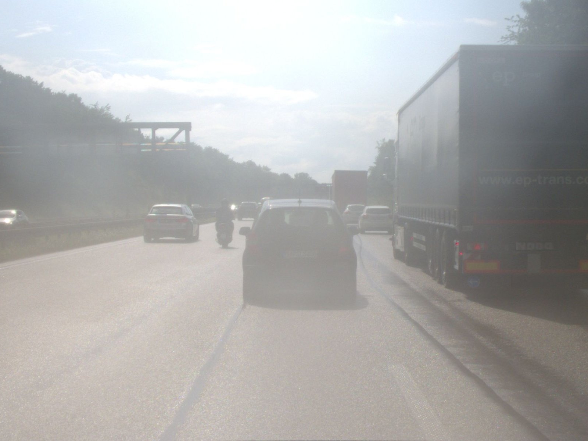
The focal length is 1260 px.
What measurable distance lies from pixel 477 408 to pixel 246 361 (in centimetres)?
336

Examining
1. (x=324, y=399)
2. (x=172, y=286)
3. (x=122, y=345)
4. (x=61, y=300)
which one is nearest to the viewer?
(x=324, y=399)

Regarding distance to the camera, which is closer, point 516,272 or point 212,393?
point 212,393

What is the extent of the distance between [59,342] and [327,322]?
3.85m

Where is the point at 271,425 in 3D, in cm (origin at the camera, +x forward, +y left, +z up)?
(859, 15, -139)

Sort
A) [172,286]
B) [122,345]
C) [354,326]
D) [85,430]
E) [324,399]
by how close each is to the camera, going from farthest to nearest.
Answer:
[172,286] → [354,326] → [122,345] → [324,399] → [85,430]

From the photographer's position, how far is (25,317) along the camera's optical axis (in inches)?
636

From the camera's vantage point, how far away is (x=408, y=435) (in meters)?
8.18

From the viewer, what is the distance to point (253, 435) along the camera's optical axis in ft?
26.9

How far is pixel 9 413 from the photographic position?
901 cm

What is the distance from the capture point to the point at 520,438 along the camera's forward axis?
8.13 m

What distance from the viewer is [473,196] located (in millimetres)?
19237

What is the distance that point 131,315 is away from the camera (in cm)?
1662

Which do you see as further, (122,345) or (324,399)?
(122,345)

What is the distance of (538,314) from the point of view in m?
17.1

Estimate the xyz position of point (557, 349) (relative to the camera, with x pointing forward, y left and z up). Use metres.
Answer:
(13.32, -2.79, -1.36)

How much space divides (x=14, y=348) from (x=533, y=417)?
19.7ft

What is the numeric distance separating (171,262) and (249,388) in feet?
66.0

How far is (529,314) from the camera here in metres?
17.1

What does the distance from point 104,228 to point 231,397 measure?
41090 mm

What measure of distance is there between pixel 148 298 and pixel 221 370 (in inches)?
324

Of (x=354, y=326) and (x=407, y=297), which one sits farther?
(x=407, y=297)

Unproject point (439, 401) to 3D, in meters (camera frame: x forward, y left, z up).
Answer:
(9.51, -1.10, -1.36)
